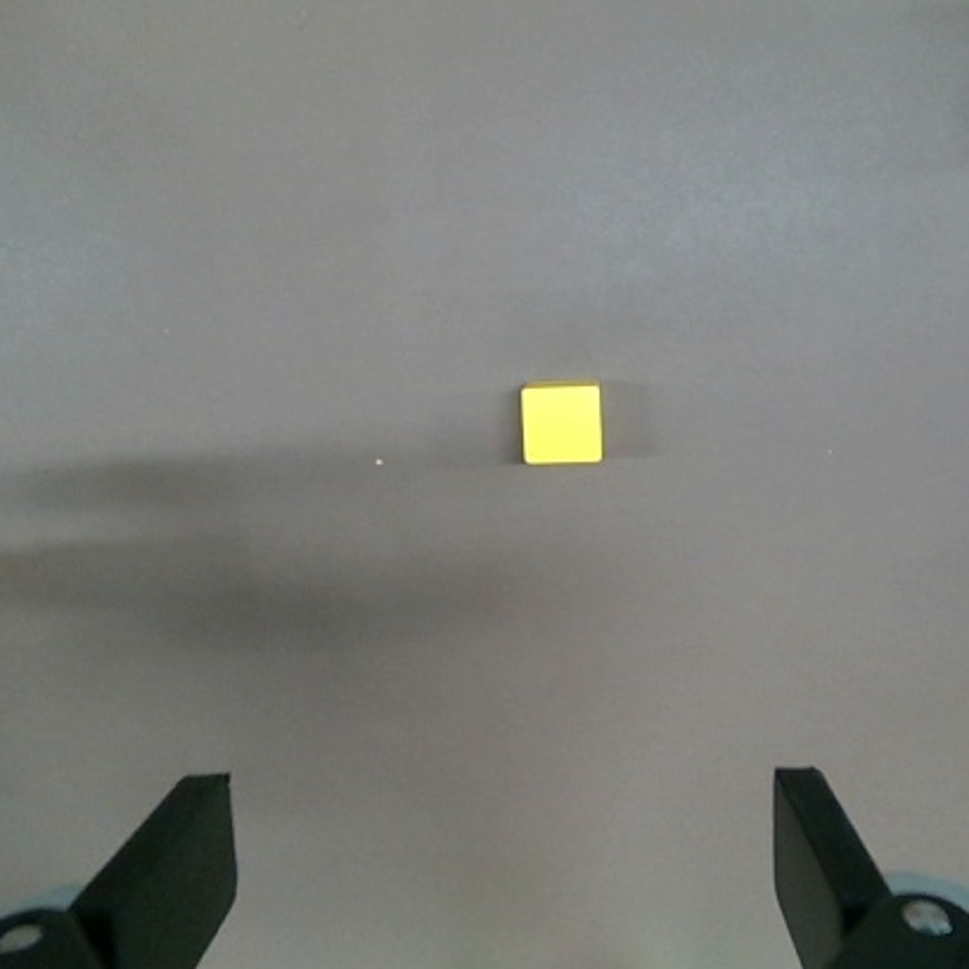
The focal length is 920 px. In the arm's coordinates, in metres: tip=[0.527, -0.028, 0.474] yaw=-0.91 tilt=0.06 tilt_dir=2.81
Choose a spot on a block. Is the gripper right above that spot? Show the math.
Block: at (565, 420)
Where the gripper would land: (575, 448)
Error right in the image ≈ -0.006 m
Error up in the image ≈ 0.018 m
Image right, in the arm's axes = (cos(yaw), sin(yaw)) = (cos(-0.91), sin(-0.91)) = (0.614, -0.790)
Image up, in the arm's axes = (-sin(yaw), cos(yaw)) = (0.790, 0.614)
Move = error right × image right + error up × image up = -0.006 × (0.614, -0.790) + 0.018 × (0.790, 0.614) = (0.011, 0.016) m
Target = tip + move = (0.527, -0.028) + (0.011, 0.016) = (0.538, -0.012) m
Distance to move = √(0.011² + 0.016²) = 0.019 m
Lined up (within 0.02 m)? 0.019 < 0.02, so yes
